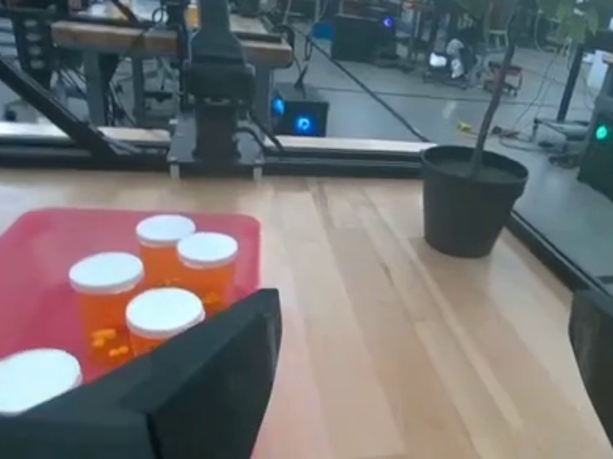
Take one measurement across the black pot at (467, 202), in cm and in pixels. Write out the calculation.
Physical size ≈ 9.8 cm
Opposite edges: (424, 201), (515, 201)
Apparent size = 515 − 424 = 91 px
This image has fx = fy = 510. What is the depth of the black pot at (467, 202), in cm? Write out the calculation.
Depth = focal length × physical size ÷ apparent size = 510 × 9.8 ÷ 91 = 54.9 cm
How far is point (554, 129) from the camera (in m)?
3.99
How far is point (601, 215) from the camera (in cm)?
292.9
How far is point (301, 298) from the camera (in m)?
0.47
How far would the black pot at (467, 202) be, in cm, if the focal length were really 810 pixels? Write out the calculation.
Depth = focal length × physical size ÷ apparent size = 810 × 9.8 ÷ 91 = 87.2 cm
